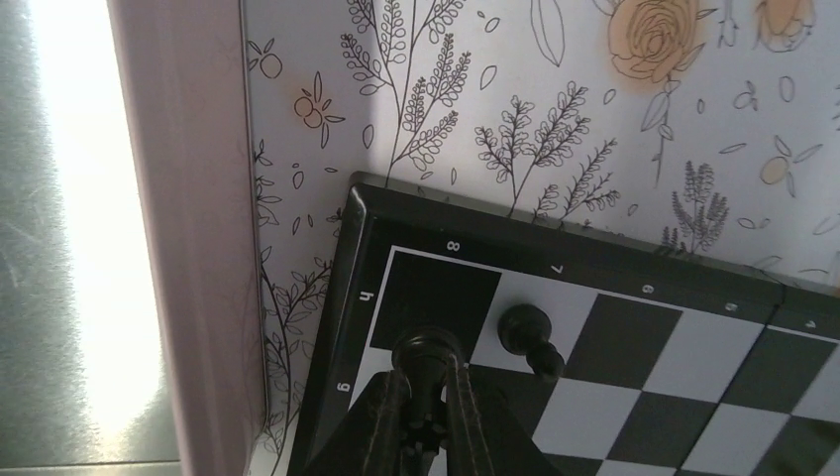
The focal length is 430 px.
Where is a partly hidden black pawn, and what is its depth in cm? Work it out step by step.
Position in the image: (523, 322)
Edge pixels: (503, 313), (565, 363)
Apparent size = sqrt((565 - 503)^2 + (363 - 313)^2) = 80 px
Physical size: about 2.3 cm
Distance from the camera = focal length * physical size / apparent size = 430 * 2.3 / 80 = 12.4 cm
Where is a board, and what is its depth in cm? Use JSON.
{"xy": [695, 389], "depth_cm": 14.7}
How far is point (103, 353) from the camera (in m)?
0.13
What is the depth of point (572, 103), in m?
0.12
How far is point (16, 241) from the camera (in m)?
0.12
